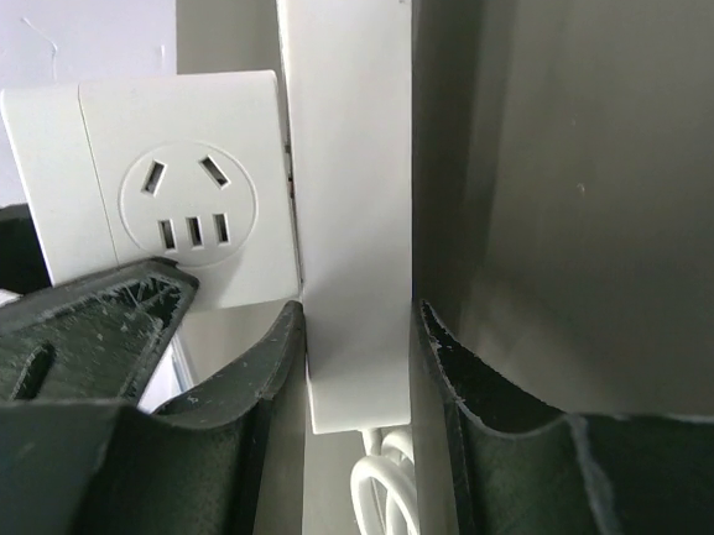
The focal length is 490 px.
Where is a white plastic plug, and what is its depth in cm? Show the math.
Location: (163, 167)
Endpoints: (31, 207), (287, 182)
Size in pixels = √((287 - 31)² + (207 - 182)²) = 257 px
Actual size ≈ 5.8 cm
Distance from the camera = focal length · actual size / size in pixels = 490 · 5.8 / 257 = 11.1 cm
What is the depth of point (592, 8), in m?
0.106
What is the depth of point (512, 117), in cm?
12.8
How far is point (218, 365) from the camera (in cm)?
48.8
